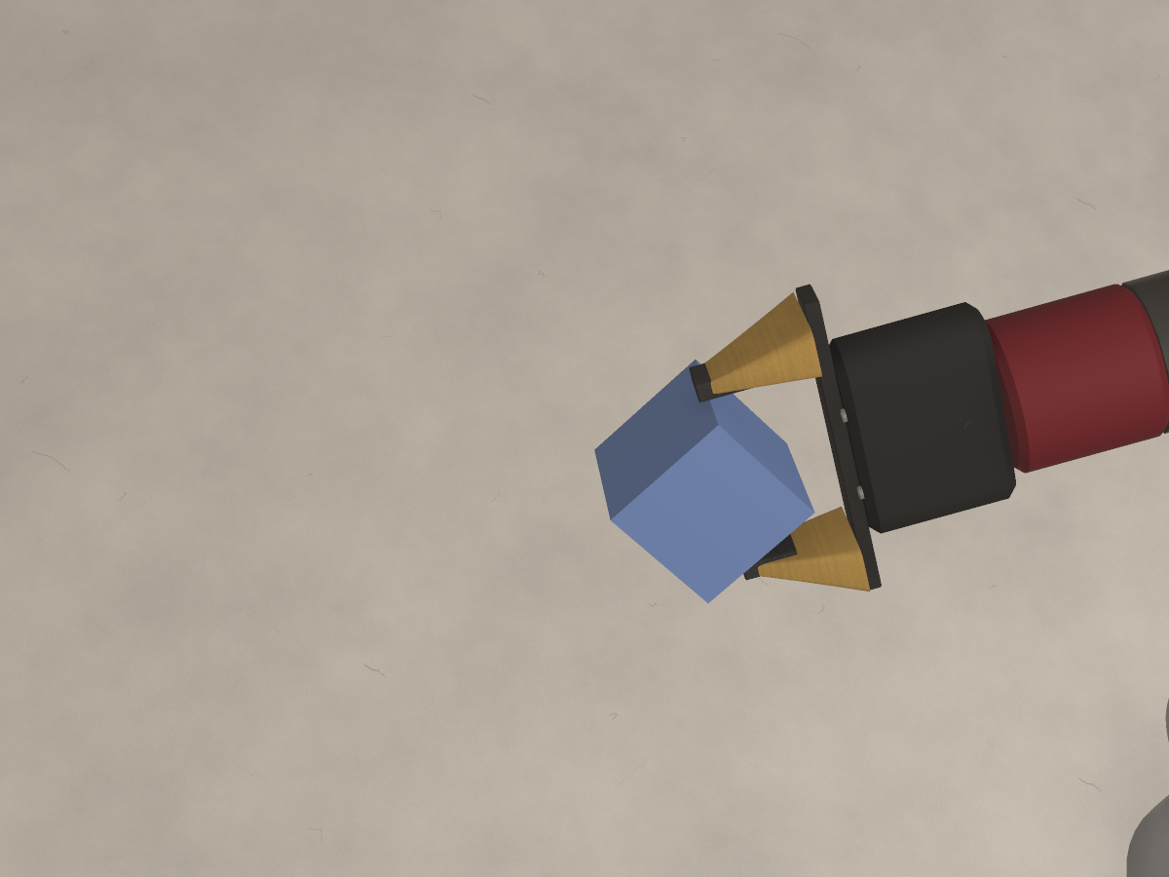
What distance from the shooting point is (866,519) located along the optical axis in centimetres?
75.6

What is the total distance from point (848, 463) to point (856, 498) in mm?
16

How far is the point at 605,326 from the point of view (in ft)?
3.098

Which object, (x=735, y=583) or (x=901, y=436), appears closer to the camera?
(x=901, y=436)

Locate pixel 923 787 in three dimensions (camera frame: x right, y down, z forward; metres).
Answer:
(0.144, 0.149, 0.852)

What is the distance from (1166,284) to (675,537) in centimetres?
20.1

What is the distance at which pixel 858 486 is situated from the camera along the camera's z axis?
29.34 inches

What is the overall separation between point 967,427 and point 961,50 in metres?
0.383

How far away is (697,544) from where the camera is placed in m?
0.730

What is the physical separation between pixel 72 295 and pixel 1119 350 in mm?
473

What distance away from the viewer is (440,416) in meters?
0.910

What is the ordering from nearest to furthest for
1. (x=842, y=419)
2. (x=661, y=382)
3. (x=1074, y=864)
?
(x=842, y=419)
(x=1074, y=864)
(x=661, y=382)

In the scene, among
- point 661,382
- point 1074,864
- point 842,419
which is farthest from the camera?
point 661,382

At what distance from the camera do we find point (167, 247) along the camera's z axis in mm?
936

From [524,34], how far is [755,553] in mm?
392

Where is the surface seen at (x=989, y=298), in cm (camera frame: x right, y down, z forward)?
(19.8, -6.8, 97.9)

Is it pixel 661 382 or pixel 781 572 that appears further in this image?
pixel 661 382

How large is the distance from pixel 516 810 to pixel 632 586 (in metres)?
0.115

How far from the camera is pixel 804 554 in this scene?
75.8cm

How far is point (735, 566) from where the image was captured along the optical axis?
737mm

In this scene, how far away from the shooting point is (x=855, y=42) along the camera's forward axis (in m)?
1.048

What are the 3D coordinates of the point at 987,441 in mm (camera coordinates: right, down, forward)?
(148, 1, 737)

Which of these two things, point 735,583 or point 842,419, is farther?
point 735,583
